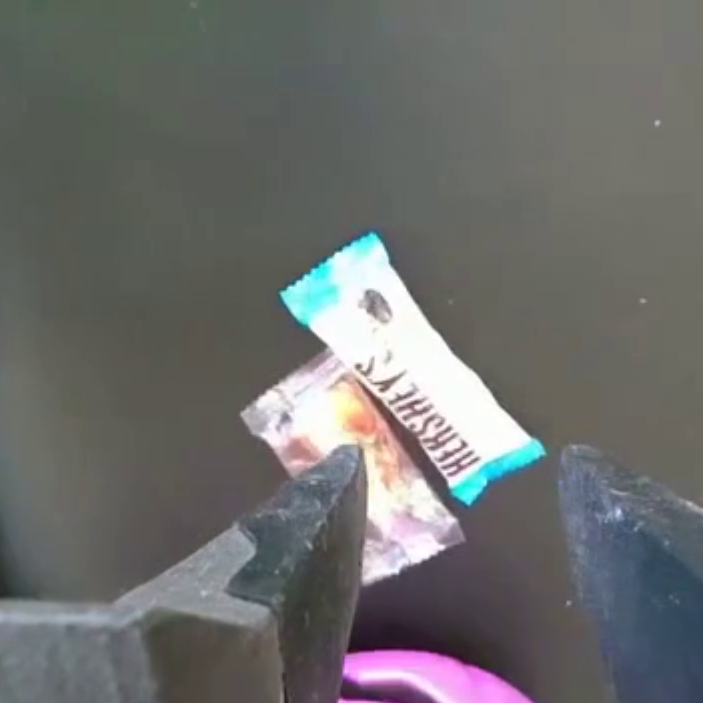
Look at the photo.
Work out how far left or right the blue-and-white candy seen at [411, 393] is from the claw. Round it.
Left: 1 cm.

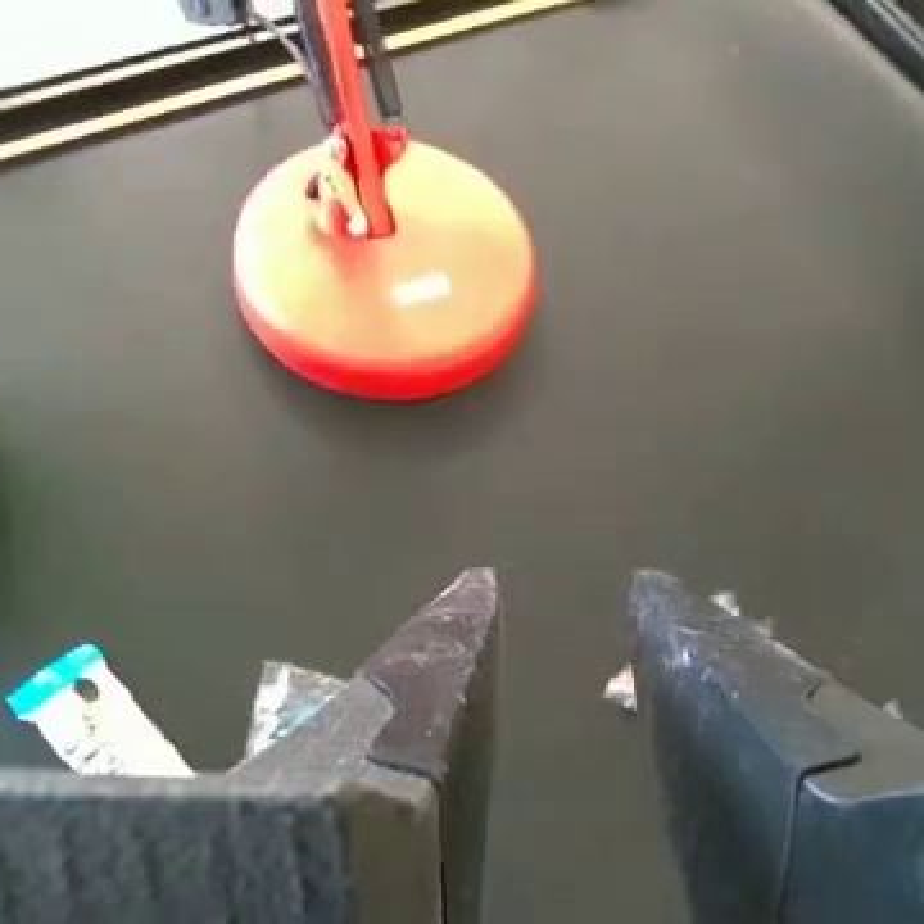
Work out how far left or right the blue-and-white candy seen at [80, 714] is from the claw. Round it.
Left: 17 cm.

